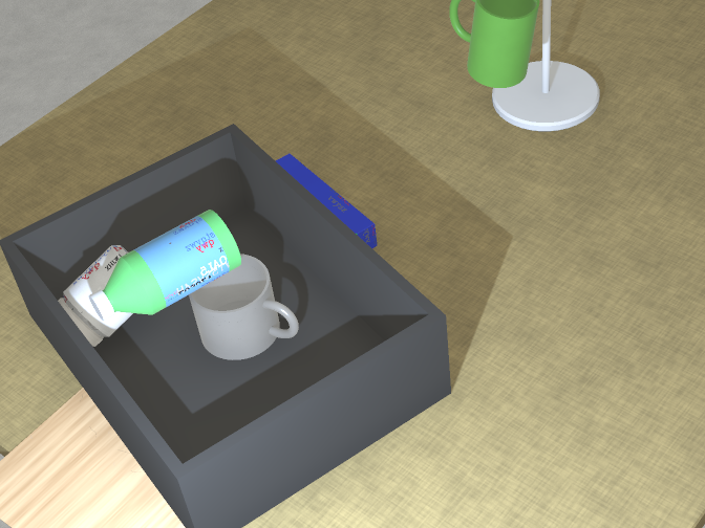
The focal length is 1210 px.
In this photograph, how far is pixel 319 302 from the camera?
135.5cm

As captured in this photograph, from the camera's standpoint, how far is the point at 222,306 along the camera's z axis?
136.1 cm

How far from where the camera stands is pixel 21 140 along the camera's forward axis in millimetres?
1628

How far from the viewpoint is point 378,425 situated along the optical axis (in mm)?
1201

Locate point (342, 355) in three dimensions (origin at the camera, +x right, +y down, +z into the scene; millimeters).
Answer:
(-11, 99, 1296)

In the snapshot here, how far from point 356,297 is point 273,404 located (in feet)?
0.497

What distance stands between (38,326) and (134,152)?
310mm

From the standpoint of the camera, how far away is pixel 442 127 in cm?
155.9

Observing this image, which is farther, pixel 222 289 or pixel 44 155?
pixel 44 155

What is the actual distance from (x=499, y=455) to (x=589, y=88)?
58.4cm

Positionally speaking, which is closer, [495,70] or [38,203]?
[495,70]

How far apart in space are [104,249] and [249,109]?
34.0 cm

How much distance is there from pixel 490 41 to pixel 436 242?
0.239 m

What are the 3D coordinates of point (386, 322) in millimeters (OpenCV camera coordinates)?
(36, 61, 1273)

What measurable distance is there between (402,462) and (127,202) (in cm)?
44.1

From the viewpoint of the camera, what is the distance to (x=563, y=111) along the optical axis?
5.033 feet

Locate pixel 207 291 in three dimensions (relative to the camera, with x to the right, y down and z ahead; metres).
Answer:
(-0.160, 0.031, 1.332)

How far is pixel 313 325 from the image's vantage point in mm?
1332

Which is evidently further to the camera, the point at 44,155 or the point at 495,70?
the point at 44,155

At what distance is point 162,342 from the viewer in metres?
1.337

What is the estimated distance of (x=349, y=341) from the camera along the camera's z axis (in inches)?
51.56
